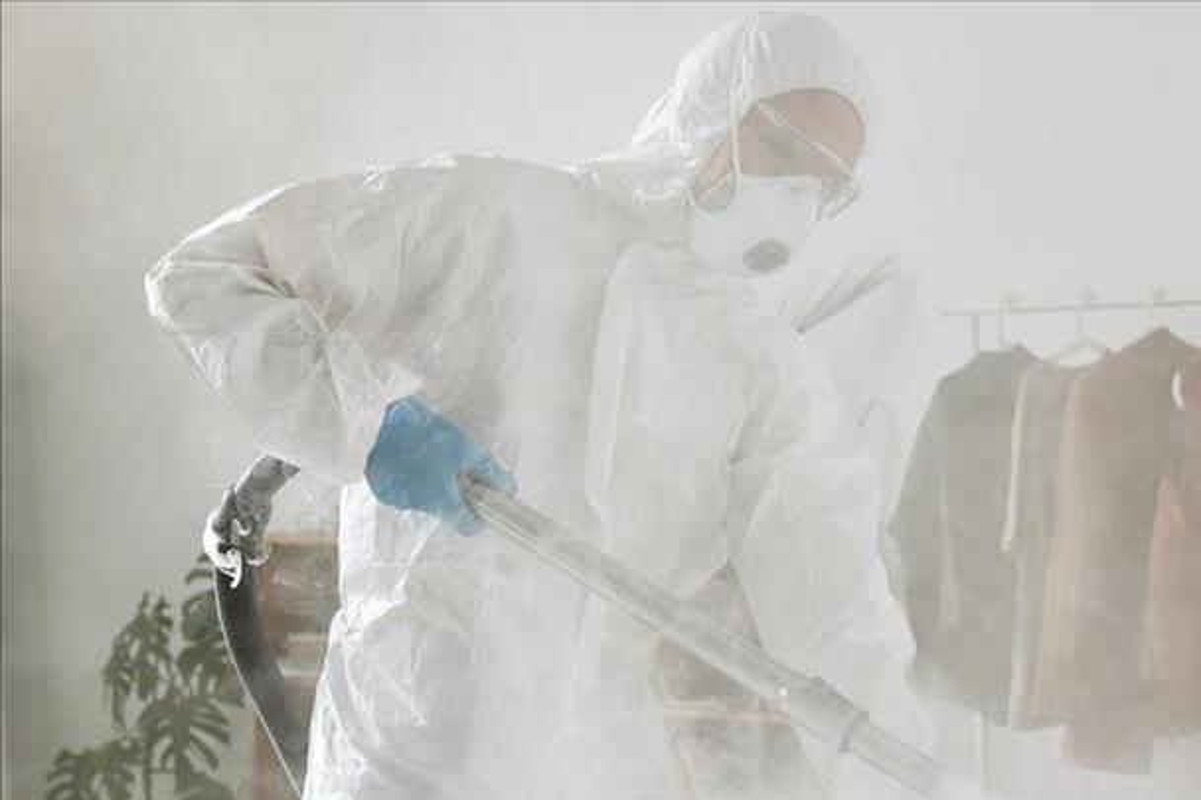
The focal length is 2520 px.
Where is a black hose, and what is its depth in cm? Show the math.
Position in the image: (243, 611)
Edges: (251, 465), (299, 797)
Apparent size = sqrt((299 - 251)**2 + (797 - 465)**2) = 335 px
True size ~ 44.6 cm
Distance = focal length * true size / apparent size = 2520 * 44.6 / 335 = 335.5 cm
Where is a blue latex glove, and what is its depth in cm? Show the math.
Position in the image: (429, 465)
Edges: (380, 433), (514, 492)
Apparent size = sqrt((514 - 380)**2 + (492 - 433)**2) = 146 px
True size ~ 17.3 cm
Distance = focal length * true size / apparent size = 2520 * 17.3 / 146 = 298.6 cm
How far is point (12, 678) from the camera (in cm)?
447.3
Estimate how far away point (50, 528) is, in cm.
424.4
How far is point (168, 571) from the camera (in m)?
3.948
